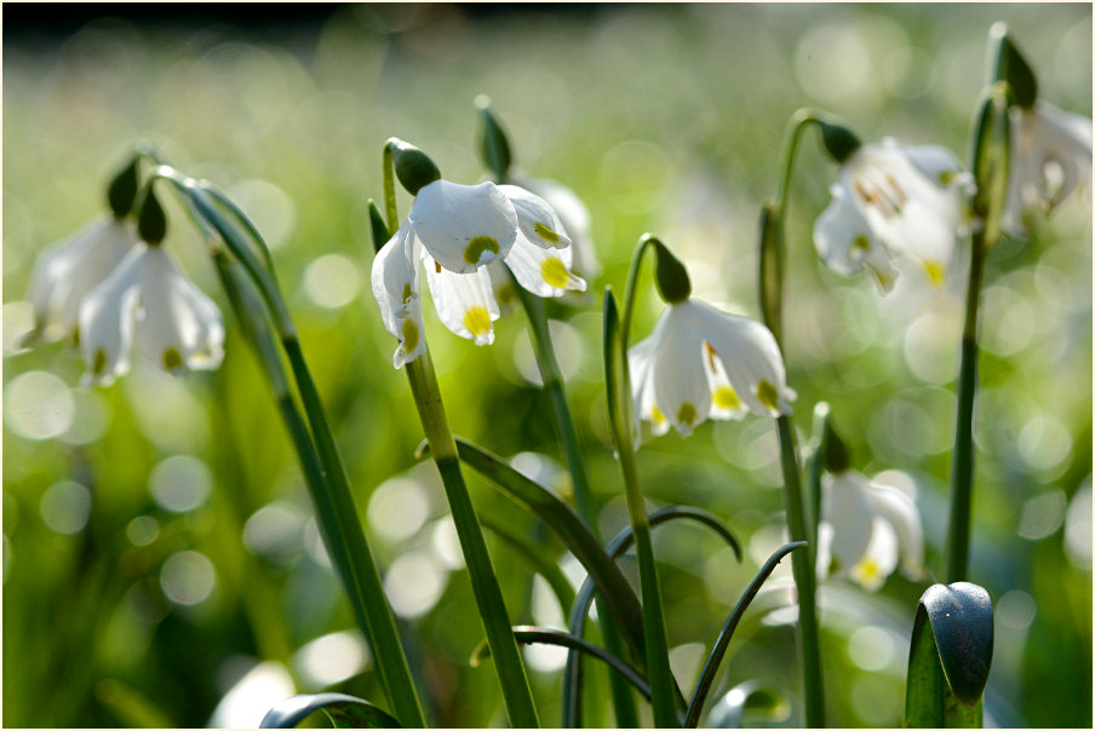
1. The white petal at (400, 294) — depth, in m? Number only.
0.205
